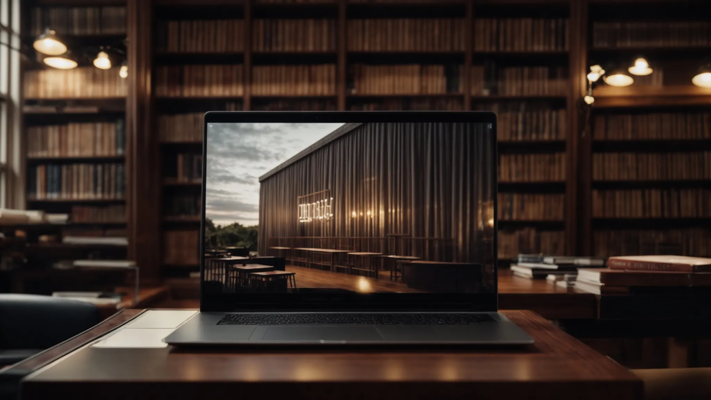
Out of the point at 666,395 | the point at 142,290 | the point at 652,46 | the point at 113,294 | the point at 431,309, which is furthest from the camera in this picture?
the point at 652,46

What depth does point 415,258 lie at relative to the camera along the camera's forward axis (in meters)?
0.89

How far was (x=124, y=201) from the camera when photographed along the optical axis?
9.76ft

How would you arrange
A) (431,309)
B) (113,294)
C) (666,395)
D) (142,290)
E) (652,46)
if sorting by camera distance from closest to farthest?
(431,309) < (666,395) < (113,294) < (142,290) < (652,46)

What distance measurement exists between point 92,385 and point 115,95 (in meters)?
2.81

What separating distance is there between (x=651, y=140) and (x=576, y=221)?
766 mm

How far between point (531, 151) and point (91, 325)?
9.27 ft

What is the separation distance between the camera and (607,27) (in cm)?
289

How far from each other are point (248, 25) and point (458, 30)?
1.39 meters

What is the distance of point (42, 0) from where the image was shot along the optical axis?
2.93 meters

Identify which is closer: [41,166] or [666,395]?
[666,395]

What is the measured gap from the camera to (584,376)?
1.82 feet

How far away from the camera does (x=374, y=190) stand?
91 centimetres

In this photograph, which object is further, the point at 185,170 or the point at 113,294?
the point at 185,170

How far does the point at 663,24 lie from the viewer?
2.88 metres

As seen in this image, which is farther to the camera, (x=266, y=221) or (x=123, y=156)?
(x=123, y=156)

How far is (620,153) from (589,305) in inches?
73.7

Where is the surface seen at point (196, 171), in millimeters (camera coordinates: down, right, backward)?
(-197, -1096, -2982)

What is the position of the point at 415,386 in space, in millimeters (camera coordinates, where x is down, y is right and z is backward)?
(230, 74, -533)

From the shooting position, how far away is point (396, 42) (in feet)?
9.52

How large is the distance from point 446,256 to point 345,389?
1.39 ft

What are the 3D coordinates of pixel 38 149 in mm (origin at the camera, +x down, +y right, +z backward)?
(-336, -2124, -2904)

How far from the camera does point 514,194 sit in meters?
2.93
